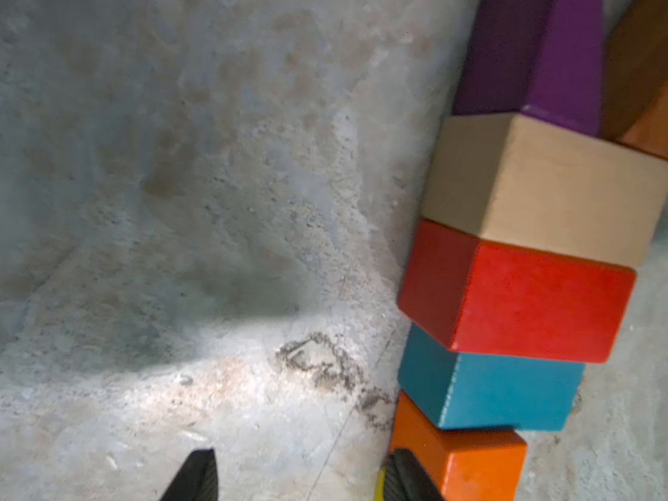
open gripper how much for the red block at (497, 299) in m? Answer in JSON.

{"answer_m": 0.028}

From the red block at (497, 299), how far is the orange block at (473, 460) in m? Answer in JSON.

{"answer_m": 0.048}

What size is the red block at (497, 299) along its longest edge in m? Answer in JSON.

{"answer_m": 0.065}

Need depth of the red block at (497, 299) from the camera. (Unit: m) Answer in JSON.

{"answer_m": 0.107}

